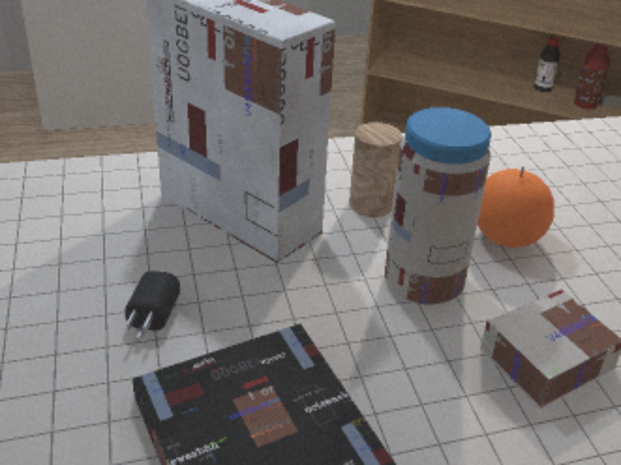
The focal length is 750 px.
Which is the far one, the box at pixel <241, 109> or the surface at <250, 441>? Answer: The box at pixel <241, 109>
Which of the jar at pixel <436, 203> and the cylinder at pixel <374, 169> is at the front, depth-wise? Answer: The jar
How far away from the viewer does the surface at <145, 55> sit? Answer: 96.4 inches
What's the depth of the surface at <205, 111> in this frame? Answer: 25.0 inches
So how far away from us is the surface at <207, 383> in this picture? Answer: 20.8 inches
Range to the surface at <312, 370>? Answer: 21.3 inches
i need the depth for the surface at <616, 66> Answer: 76.1 inches
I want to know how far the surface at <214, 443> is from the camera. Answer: 19.3 inches
